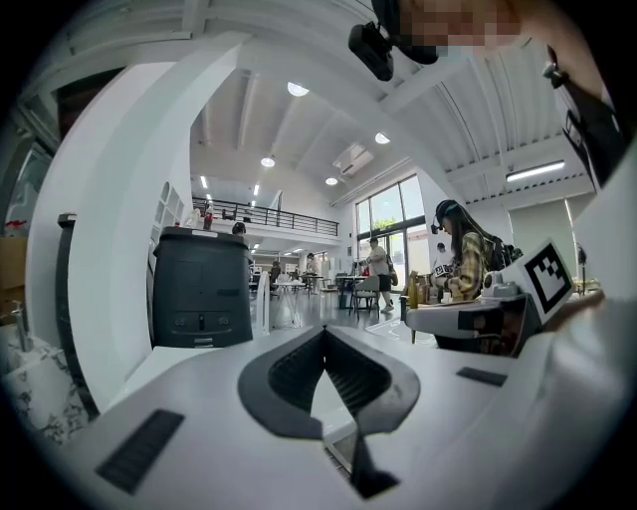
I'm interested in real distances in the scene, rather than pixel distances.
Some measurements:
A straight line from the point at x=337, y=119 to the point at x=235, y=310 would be 5.14 metres long.
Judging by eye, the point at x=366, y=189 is 5.70 metres from the camera.
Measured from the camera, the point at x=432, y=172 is 1.90 metres away.
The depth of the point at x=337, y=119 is 3.48 metres.
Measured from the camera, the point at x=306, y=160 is 5.27 metres away.
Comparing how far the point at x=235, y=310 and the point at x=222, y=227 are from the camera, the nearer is the point at x=235, y=310.
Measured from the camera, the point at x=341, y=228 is 6.90 metres away.
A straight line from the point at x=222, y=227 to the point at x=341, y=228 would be 4.97 metres long.
